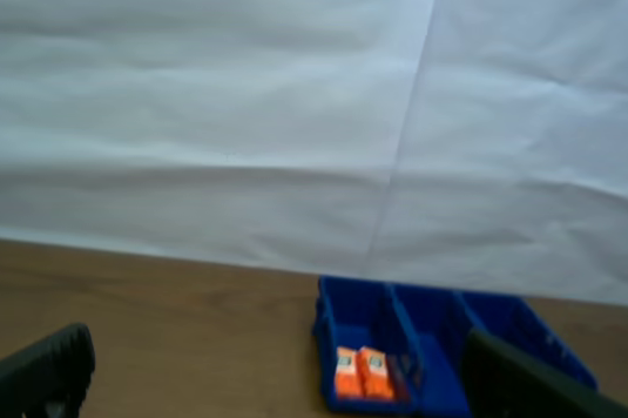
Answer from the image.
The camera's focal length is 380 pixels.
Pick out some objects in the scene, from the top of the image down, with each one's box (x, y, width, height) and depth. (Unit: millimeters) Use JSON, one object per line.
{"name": "orange small box", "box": [335, 346, 28, 52], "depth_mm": 433}
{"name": "orange small box", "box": [358, 346, 36, 54], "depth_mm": 445}

